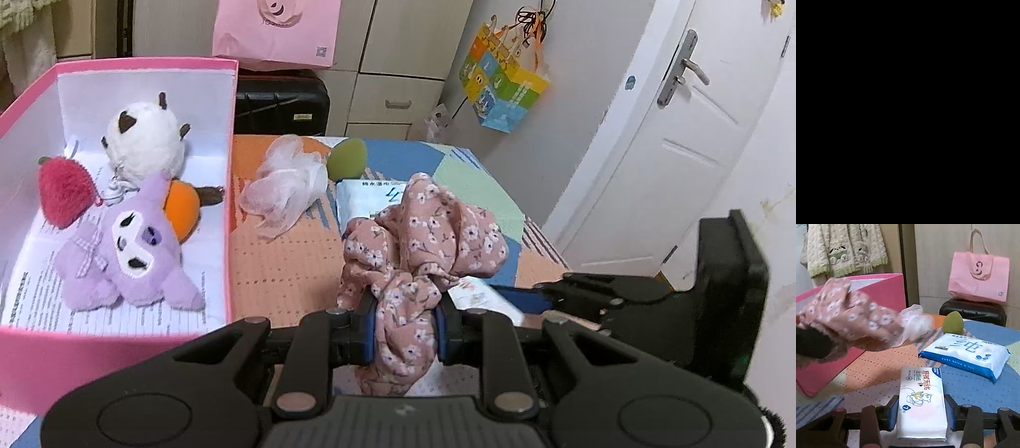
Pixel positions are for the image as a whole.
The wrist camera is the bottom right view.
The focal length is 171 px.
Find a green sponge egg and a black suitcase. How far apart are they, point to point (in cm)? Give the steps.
Green sponge egg: at (952, 322), depth ≈ 30.2 cm
Black suitcase: at (973, 312), depth ≈ 79.9 cm
Gap in the image plane ≈ 26.7 cm
Depth gap = 79.9 - 30.2 = 49.7 cm
Total distance = √(gap in the image plane² + depth gap²) = √(26.7² + 49.7²) = 56.4 cm
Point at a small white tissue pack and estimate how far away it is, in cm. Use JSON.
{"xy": [922, 401], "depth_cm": 13.1}
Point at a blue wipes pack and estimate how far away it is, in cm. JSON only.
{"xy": [965, 353], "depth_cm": 23.0}
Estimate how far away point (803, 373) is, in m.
0.183
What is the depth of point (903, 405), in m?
0.128
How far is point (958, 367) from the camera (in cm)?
23.6
